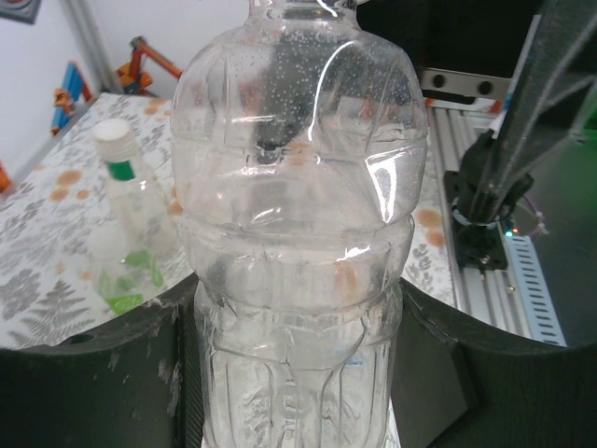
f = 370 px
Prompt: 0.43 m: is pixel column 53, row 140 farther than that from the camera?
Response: yep

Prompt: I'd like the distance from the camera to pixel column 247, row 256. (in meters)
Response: Its depth is about 0.091 m.

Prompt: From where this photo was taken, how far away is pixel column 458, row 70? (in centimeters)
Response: Maybe 16.3 cm.

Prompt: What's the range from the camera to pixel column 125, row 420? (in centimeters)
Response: I'd estimate 6.7 cm.

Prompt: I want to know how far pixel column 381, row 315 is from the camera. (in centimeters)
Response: Depth: 10.4 cm.

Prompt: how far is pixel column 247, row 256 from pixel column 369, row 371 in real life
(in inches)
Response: It comes to 2.0 in.

